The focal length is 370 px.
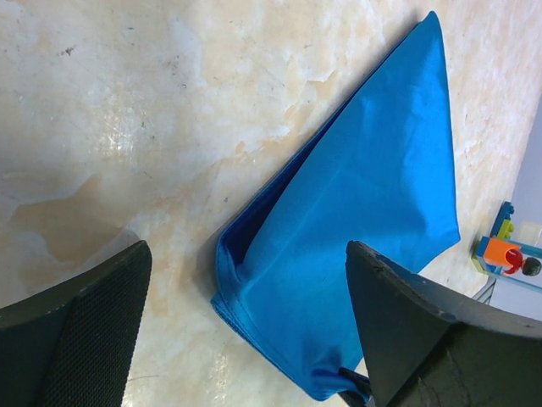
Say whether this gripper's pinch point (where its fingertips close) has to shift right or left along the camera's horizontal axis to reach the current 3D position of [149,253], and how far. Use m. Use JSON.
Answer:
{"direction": "left", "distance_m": 0.039}

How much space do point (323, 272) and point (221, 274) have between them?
0.303 ft

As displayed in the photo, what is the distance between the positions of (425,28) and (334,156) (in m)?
0.13

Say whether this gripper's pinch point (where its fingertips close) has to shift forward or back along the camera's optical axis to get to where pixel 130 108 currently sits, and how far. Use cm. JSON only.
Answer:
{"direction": "back", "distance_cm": 1.8}

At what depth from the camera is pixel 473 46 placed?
367 millimetres

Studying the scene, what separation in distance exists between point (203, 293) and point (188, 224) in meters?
0.04

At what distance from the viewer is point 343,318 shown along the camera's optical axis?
0.28 meters

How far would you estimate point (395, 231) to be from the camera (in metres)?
0.32

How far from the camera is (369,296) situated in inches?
4.76

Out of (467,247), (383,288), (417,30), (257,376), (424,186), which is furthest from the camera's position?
(467,247)

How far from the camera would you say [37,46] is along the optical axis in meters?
0.10

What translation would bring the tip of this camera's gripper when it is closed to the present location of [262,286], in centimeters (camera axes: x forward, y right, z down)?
(5.4, 0.5, 2.6)

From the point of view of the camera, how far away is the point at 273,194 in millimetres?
200

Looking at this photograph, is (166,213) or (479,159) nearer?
(166,213)

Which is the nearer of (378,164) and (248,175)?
(248,175)

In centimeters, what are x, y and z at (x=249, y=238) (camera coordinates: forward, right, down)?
(19.3, -1.2, 1.9)

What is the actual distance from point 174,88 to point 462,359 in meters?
0.13

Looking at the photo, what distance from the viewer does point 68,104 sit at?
0.11 metres

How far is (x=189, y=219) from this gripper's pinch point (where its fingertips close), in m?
0.03

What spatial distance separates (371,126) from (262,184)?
0.331ft

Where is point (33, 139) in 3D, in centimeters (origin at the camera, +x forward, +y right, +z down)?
(10.9, -7.5, -2.0)

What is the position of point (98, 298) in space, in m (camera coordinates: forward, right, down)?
(0.096, -0.047, 0.026)

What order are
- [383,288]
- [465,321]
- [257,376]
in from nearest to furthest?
[465,321]
[383,288]
[257,376]

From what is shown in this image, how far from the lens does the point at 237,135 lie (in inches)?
6.77

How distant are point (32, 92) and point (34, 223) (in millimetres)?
42

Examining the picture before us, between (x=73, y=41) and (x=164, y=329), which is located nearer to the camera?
(x=73, y=41)

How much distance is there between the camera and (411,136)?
0.29 metres
